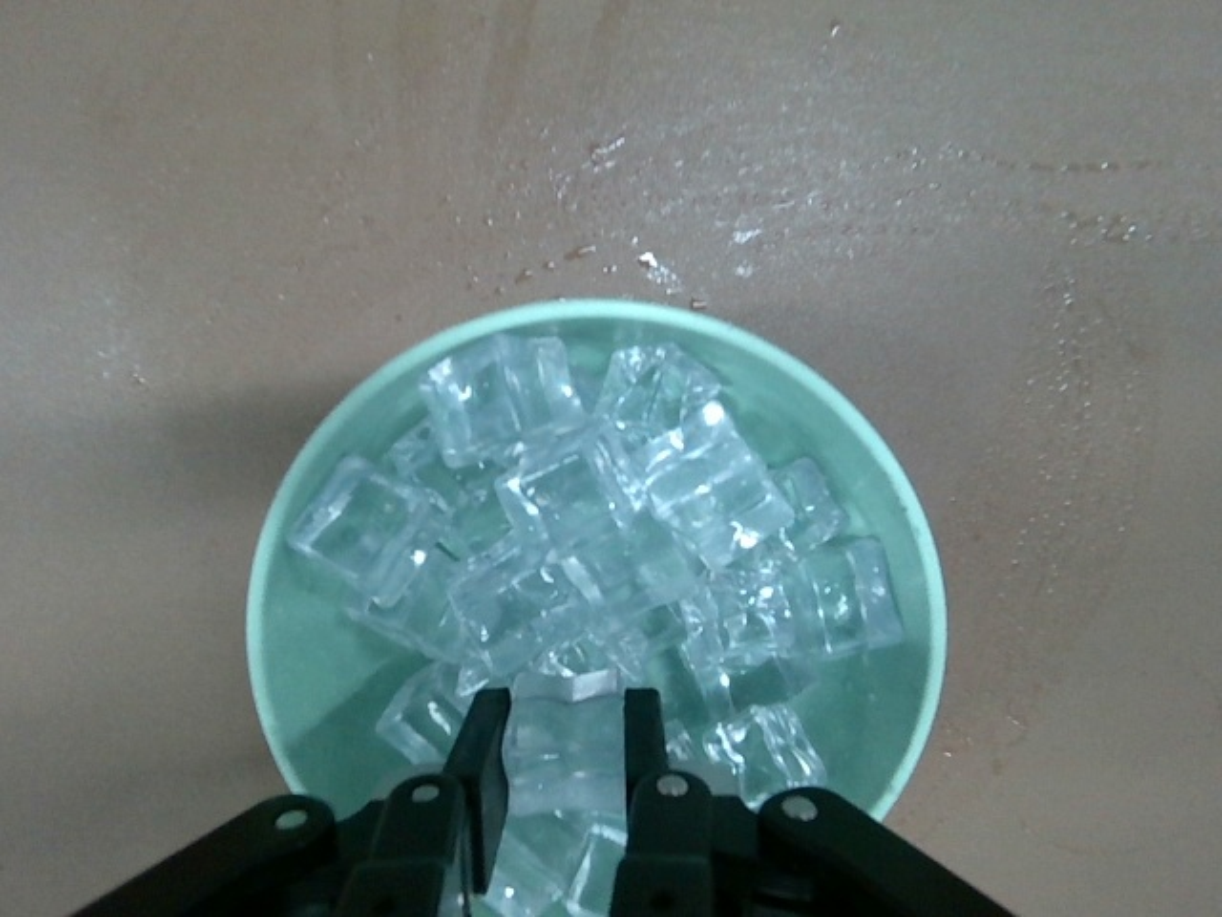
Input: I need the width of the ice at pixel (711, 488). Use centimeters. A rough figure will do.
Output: 2
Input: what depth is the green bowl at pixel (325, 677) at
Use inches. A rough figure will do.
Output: 6
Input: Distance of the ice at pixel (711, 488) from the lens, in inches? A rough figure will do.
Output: 6
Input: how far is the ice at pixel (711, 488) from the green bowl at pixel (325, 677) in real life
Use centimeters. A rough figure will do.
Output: 9
